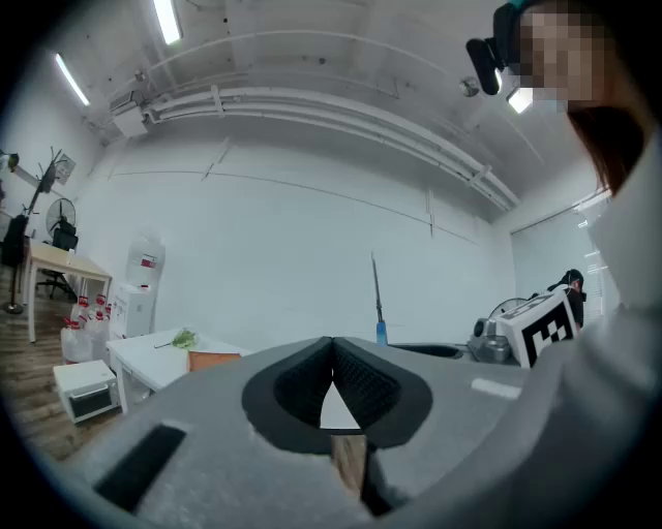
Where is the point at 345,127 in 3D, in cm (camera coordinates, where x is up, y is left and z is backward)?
(133.9, -13.9, -126.0)

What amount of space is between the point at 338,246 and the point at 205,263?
1.164 meters

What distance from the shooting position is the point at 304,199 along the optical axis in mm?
1386

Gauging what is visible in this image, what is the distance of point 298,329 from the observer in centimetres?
113.1

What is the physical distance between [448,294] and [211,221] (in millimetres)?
2445

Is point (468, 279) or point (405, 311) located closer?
point (405, 311)

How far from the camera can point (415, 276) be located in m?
1.388

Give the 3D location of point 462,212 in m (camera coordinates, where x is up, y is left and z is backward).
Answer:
(0.700, -1.823, -1.747)

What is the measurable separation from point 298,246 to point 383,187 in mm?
1131

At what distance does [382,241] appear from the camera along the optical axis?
141.2cm

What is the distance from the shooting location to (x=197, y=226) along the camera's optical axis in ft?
3.831

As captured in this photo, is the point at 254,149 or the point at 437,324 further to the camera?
the point at 254,149

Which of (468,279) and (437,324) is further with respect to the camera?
(468,279)

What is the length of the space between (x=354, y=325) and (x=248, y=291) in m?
0.882

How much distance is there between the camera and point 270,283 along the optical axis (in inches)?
46.25

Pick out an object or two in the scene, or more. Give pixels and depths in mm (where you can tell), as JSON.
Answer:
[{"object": "scissors", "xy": [379, 306]}, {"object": "container", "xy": [214, 360], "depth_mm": 503}]

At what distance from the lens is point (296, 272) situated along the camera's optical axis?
122.7 cm

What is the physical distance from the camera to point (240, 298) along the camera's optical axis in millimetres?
1111
